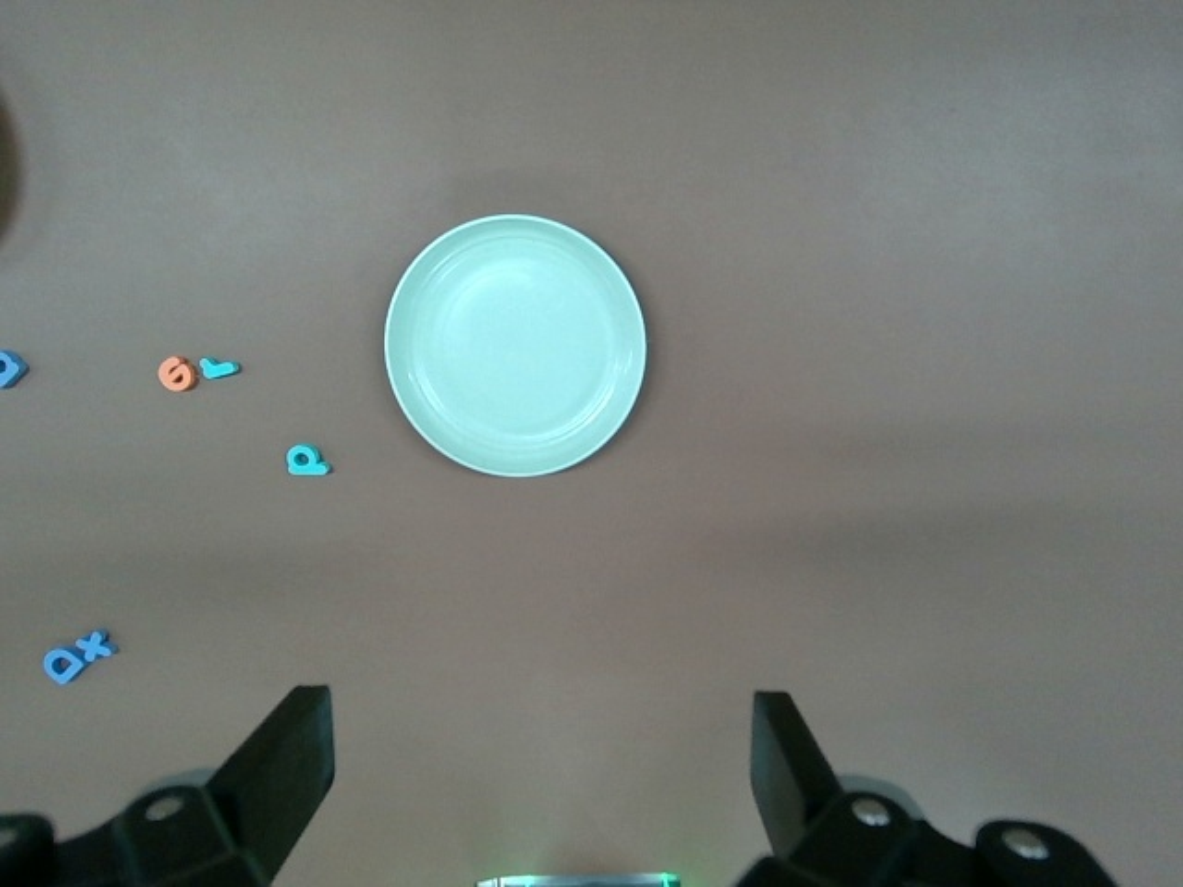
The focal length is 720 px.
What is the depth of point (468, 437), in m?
0.57
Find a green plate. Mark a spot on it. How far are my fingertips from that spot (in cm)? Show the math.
Where the fingertips would meet: at (549, 706), depth ≈ 16.4 cm
Green plate: at (518, 344), depth ≈ 56.2 cm
Forward = object depth - fingertip depth = 56.2 - 16.4 = 39.8 cm
Right of the fingertips ≈ -5.0 cm
Down from the fingertips ≈ -14.0 cm
Distance = √(forward² + right² + down²) = √(39.8² + (-5.0)² + (-14.0)²) = 42.5 cm
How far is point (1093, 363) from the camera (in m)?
0.57
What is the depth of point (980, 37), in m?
0.52
